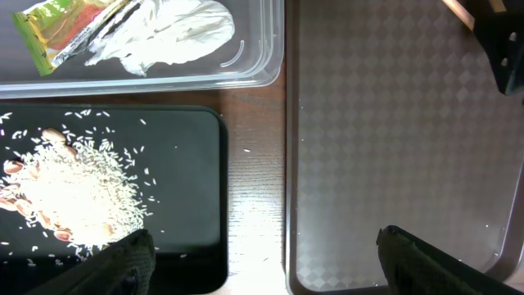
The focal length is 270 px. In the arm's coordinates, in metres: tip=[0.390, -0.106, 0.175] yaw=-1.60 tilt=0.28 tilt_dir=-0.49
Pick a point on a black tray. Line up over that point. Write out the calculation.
Black tray: at (182, 134)
Spot straight below the gripper: (240, 144)
Gap right in the image ~ -0.056 m
Gap up in the image ~ 0.010 m
Image right, in the arm's axes = (cos(yaw), sin(yaw)) = (cos(-1.60), sin(-1.60)) = (-0.029, -1.000)
Image up, in the arm's axes = (-sin(yaw), cos(yaw)) = (1.000, -0.029)
Move = gap right * image right + gap up * image up = -0.056 * (-0.029, -1.000) + 0.010 * (1.000, -0.029) = (0.012, 0.056) m
Goal = tip + move = (0.390, -0.106) + (0.012, 0.056) = (0.402, -0.050) m
Length of the move = sqrt(0.012**2 + 0.056**2) = 0.057 m
Lined up before moving (within 0.02 m)? 0.057 >= 0.02, so no
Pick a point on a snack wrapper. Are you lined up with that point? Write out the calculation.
Snack wrapper: at (57, 24)
Spot straight below the gripper: (240, 144)
Gap right in the image ~ -0.142 m
Gap up in the image ~ 0.101 m
Image right, in the arm's axes = (cos(yaw), sin(yaw)) = (cos(-1.60), sin(-1.60)) = (-0.029, -1.000)
Image up, in the arm's axes = (-sin(yaw), cos(yaw)) = (1.000, -0.029)
Move = gap right * image right + gap up * image up = -0.142 * (-0.029, -1.000) + 0.101 * (1.000, -0.029) = (0.105, 0.139) m
Goal = tip + move = (0.390, -0.106) + (0.105, 0.139) = (0.495, 0.033) m
Length of the move = sqrt(0.105**2 + 0.139**2) = 0.174 m
Lined up (within 0.02 m)? 0.174 >= 0.02, so no
